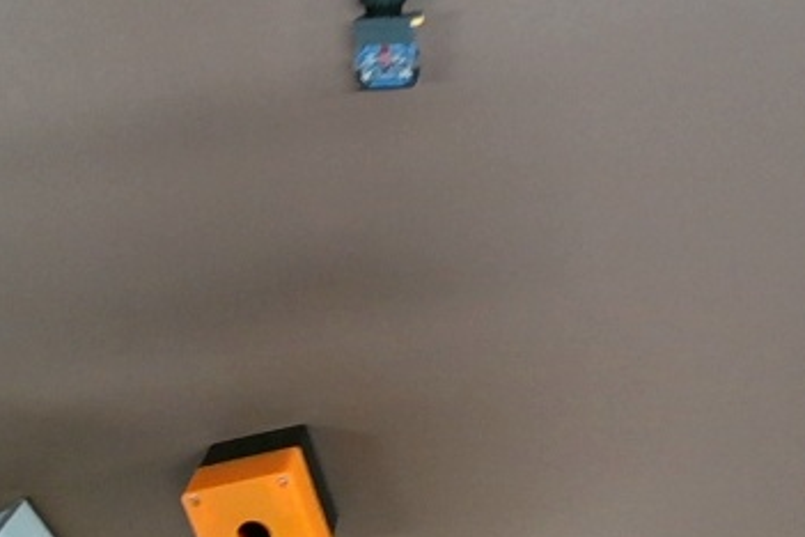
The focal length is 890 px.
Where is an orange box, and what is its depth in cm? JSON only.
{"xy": [260, 508], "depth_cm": 55.2}
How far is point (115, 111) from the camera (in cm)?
54.4
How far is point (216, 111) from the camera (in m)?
0.542
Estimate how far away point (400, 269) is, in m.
0.568
